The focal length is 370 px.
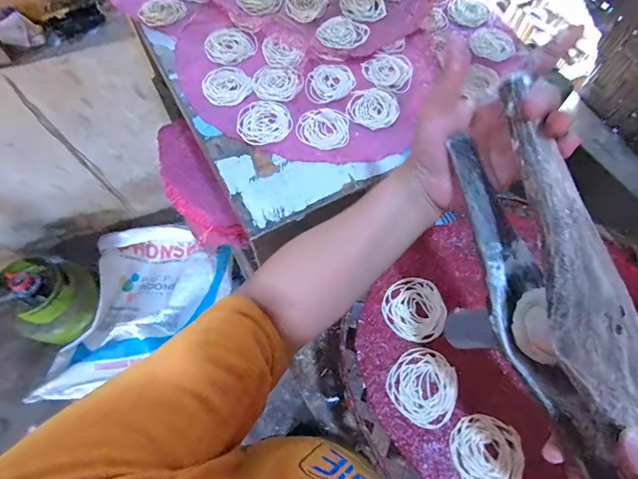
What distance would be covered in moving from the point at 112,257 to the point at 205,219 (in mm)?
836

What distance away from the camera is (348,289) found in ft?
1.07

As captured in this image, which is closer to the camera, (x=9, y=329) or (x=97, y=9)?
(x=97, y=9)

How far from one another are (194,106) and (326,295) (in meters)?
0.33

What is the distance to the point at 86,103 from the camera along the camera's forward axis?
3.146 ft

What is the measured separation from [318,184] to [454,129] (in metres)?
0.20

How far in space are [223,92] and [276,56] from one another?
104mm

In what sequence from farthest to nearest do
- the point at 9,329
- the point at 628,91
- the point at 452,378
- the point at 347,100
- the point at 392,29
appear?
1. the point at 9,329
2. the point at 628,91
3. the point at 392,29
4. the point at 347,100
5. the point at 452,378

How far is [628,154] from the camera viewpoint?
66.0cm

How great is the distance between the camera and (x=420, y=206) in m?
0.30

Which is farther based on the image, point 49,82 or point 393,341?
point 49,82

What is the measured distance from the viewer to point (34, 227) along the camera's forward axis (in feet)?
3.99

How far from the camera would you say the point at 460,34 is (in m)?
0.58

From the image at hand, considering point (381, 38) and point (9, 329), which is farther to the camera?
point (9, 329)

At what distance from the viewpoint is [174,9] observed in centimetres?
56.7

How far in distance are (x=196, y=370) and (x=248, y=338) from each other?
0.155 ft

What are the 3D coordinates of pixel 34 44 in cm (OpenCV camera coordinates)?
(-62.1, -42.7, 82.9)

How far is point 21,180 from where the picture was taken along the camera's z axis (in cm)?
104.4

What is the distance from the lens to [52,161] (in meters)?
1.05

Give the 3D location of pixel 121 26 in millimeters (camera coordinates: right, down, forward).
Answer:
(-445, -482, 850)

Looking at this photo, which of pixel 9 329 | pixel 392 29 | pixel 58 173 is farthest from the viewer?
pixel 9 329

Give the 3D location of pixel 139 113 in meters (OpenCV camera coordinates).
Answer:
(-0.500, -0.352, 1.045)

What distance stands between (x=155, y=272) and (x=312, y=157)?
116.7cm
